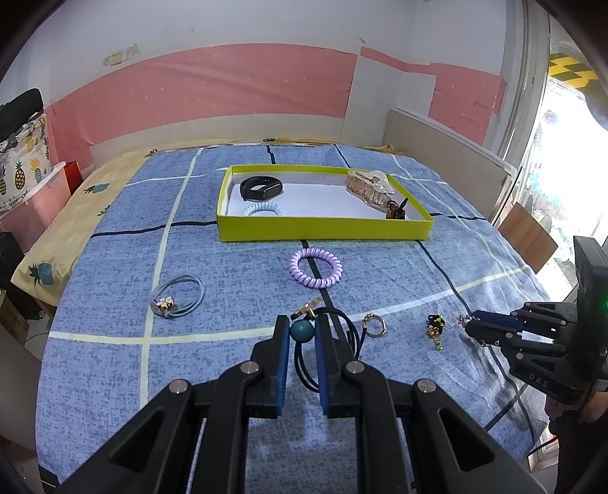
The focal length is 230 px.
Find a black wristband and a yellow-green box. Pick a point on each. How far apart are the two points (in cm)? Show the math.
Black wristband: at (261, 188), depth ≈ 30.7 cm
Yellow-green box: at (323, 228), depth ≈ 25.7 cm
Difference in the image plane ≈ 10.1 cm
Depth difference = 30.7 - 25.7 = 5.0 cm
Distance = √(difference in the image plane² + depth difference²) = √(10.1² + 5.0²) = 11.3 cm
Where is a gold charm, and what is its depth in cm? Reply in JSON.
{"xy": [165, 304], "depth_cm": 16.9}
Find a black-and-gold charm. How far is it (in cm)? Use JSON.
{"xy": [435, 329], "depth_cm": 18.8}
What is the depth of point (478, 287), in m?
0.24
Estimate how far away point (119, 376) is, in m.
0.13
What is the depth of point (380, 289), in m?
0.23
